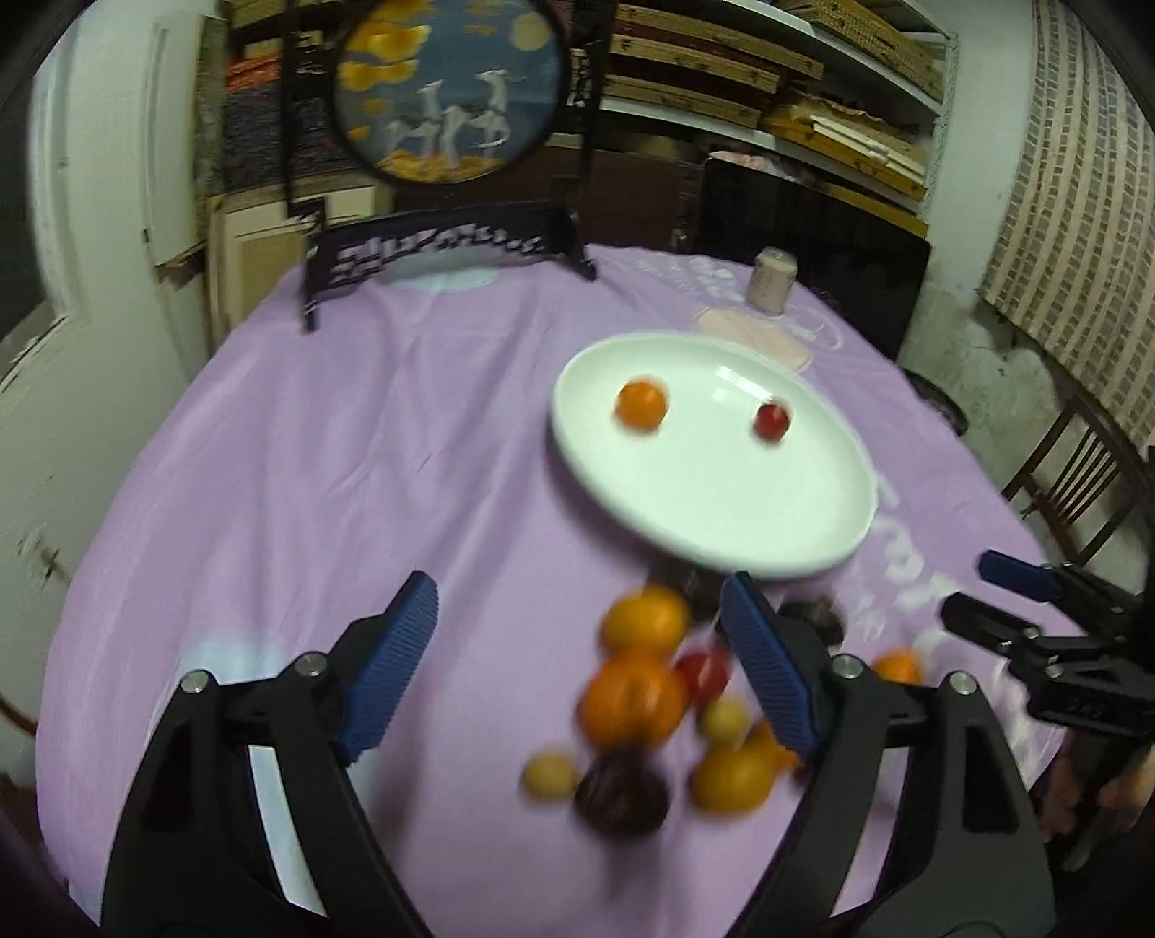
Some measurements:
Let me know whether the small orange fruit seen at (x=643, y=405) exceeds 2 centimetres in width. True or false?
True.
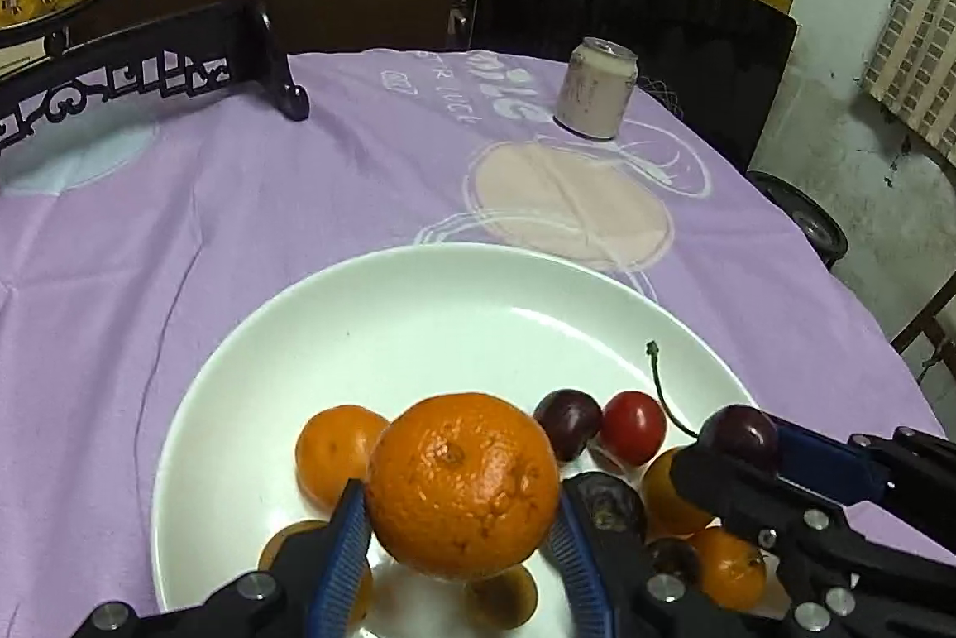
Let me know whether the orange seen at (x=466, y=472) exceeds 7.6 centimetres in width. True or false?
False.
